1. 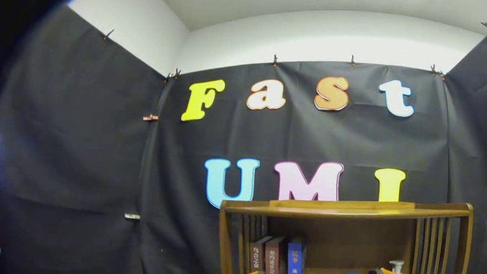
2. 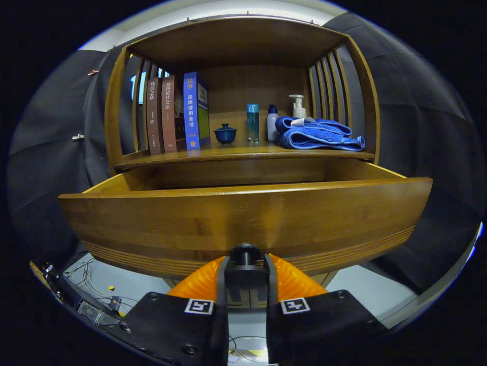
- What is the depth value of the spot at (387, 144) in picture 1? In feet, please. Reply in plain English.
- 3.2 ft, roughly.
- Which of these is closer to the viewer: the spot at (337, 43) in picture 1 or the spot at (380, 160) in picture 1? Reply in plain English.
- The spot at (380, 160) in picture 1 sits closer.
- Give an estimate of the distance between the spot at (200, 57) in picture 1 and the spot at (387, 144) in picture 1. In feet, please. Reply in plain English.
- ~5.6 ft
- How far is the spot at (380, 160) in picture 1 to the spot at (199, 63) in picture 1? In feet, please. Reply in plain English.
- My estimate is 5.5 ft.
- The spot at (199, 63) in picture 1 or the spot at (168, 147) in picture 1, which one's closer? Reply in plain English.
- The nearer one is the spot at (168, 147) in picture 1.
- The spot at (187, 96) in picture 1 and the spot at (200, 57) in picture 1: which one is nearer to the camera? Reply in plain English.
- Should be the spot at (187, 96) in picture 1.
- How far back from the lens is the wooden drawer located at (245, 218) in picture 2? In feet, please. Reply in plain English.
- Around 0.4 ft.
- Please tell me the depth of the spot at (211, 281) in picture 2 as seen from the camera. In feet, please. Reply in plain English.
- Roughly 0.3 ft.
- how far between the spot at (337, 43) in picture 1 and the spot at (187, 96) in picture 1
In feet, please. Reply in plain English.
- Best guess: 3.7 ft.
